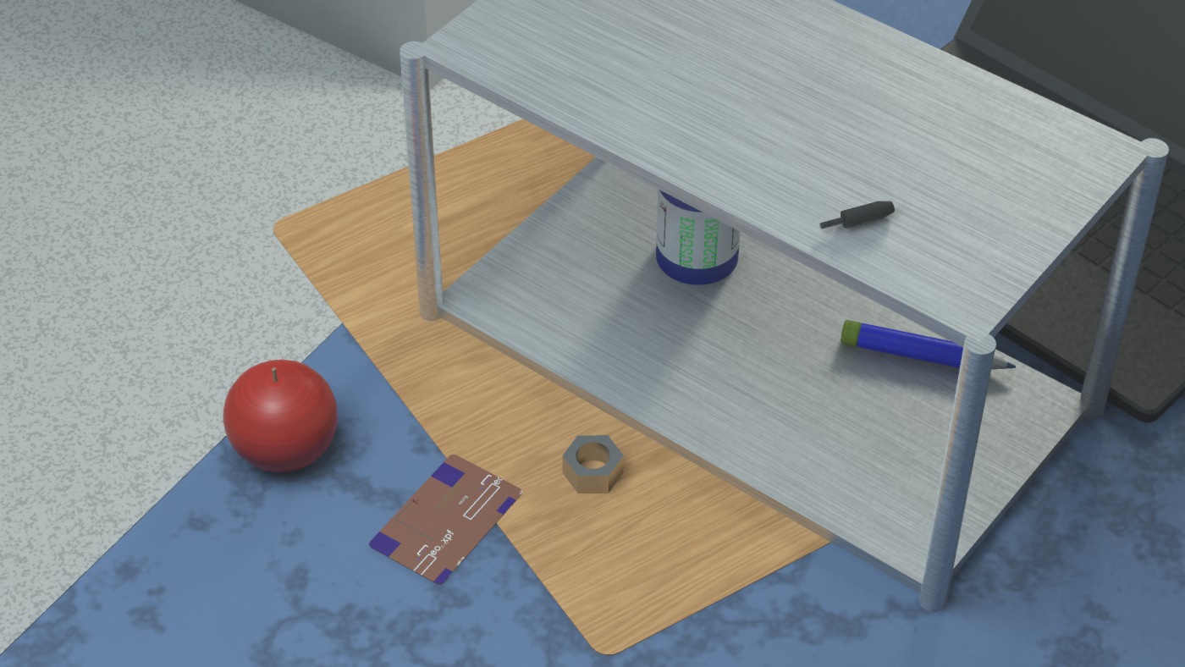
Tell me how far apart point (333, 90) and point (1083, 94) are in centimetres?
133.4

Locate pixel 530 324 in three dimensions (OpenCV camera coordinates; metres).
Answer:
(-0.040, -0.006, 1.480)

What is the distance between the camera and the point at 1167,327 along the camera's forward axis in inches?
58.17

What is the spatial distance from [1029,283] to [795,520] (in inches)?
9.61

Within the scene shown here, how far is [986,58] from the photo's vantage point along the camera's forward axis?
166.0 cm

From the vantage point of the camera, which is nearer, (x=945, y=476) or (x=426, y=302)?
(x=945, y=476)

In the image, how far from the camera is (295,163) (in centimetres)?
268.7

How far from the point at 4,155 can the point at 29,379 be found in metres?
0.364

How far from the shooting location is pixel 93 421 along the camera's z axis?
241.4cm

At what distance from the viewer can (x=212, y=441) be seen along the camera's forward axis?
239.5 centimetres

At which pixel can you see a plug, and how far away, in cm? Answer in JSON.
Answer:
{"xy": [862, 214], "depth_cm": 123.4}

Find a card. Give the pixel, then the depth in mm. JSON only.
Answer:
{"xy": [445, 519], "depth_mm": 1382}

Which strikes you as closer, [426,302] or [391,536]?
[391,536]

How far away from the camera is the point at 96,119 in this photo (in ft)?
8.985

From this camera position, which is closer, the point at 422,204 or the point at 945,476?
the point at 945,476

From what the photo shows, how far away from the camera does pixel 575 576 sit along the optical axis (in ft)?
4.441

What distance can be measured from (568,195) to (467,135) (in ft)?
3.856

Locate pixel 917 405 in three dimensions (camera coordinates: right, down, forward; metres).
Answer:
(0.202, 0.045, 1.434)

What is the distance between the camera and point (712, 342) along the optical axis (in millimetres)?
1470
